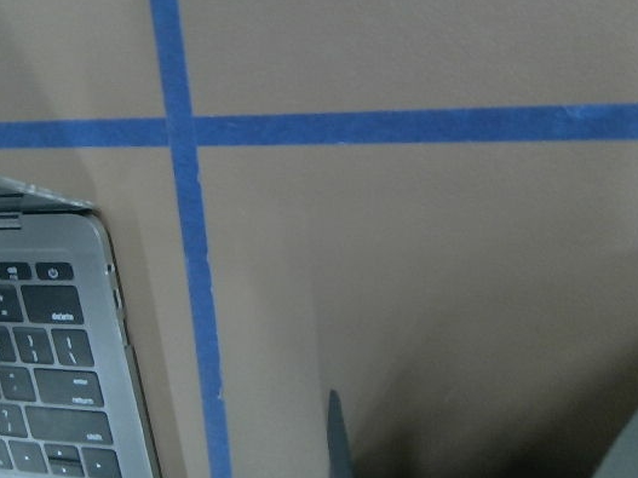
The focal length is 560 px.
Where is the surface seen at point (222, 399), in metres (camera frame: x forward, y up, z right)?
(0.221, -0.064, -0.039)

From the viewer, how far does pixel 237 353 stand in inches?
8.38

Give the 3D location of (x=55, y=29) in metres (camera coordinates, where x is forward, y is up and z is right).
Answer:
(0.190, 0.072, -0.091)

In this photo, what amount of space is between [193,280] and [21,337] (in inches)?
3.19

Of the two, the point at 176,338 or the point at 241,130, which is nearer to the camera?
the point at 241,130

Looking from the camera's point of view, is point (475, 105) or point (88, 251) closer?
point (475, 105)

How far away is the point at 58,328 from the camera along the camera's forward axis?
8.64 inches

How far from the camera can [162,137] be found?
0.19 metres

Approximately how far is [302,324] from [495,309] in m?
0.07

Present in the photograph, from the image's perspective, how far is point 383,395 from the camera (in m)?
0.20

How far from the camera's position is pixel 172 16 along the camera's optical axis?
0.18 metres

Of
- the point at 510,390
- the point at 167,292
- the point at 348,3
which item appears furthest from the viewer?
the point at 167,292

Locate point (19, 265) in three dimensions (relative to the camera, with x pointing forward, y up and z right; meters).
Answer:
(0.214, -0.010, -0.116)

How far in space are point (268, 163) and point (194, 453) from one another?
0.13 m

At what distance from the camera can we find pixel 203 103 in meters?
0.18

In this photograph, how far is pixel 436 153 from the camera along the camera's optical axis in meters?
0.17

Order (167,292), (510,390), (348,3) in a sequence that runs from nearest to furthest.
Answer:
1. (348,3)
2. (510,390)
3. (167,292)

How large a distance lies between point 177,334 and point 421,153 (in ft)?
0.38

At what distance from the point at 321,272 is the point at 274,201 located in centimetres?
3.0

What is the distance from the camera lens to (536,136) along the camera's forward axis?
16.4 cm

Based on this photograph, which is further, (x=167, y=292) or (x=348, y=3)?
(x=167, y=292)

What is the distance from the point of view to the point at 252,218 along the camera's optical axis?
19.4 cm

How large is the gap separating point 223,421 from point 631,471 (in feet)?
0.47
